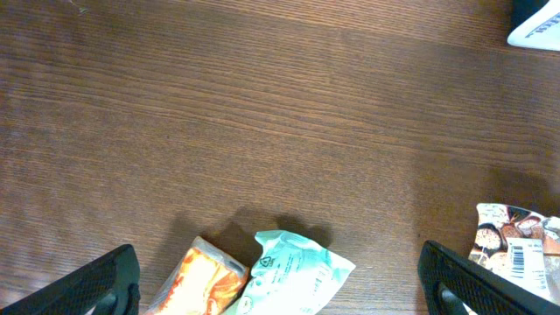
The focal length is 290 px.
Q1. After a 50 mm push forward along its pointing axis, is the end effector still shy of the barcode at (518, 257)?
A1. Yes

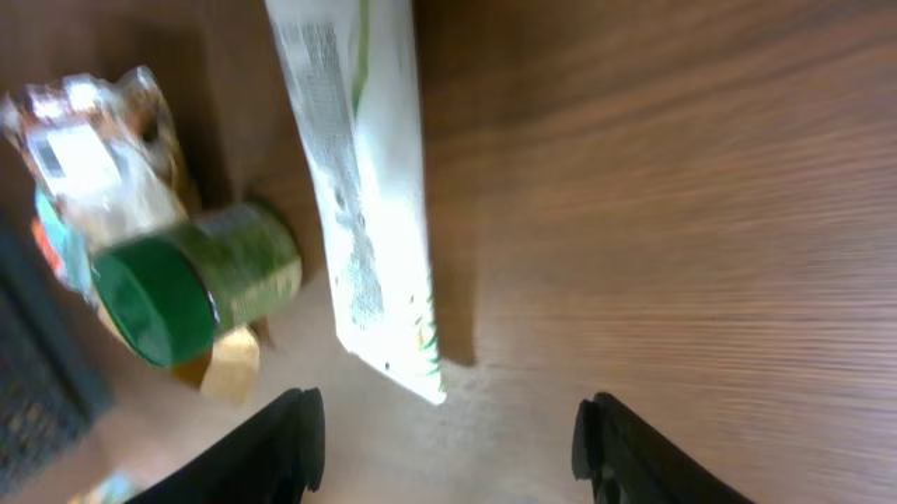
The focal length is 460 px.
Q2. After a 100 mm push forward along its pointing axis, is the end effector still shy of the white barcode label at (76, 163)?
A2. Yes

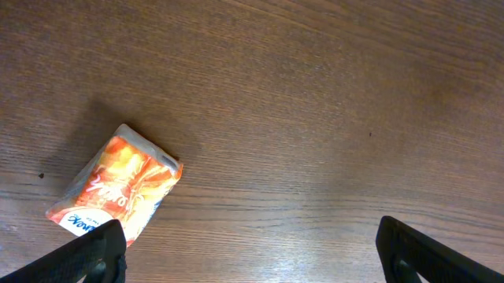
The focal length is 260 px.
Q3. After a 20 mm push forward along its pointing axis, is the end effector still shy of the label at (81, 220)?
A3. Yes

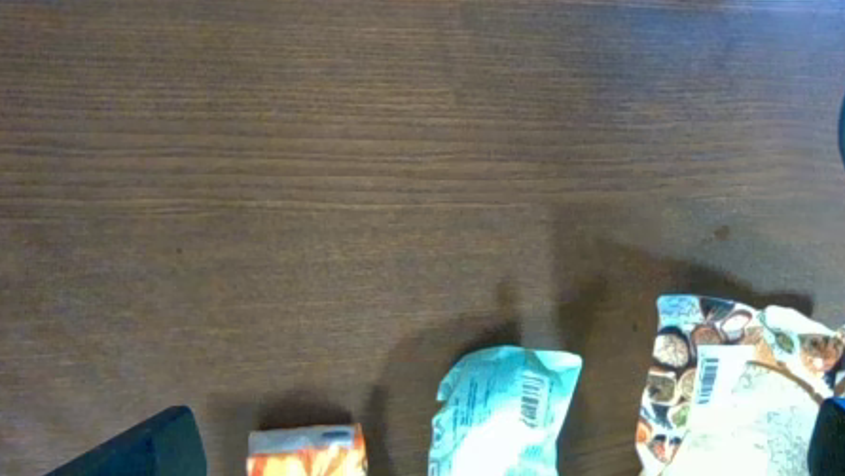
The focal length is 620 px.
Q4. After a 300 mm push forward along its pointing axis, is the end effector still shy of the white barcode label at (533, 406)?
A4. No

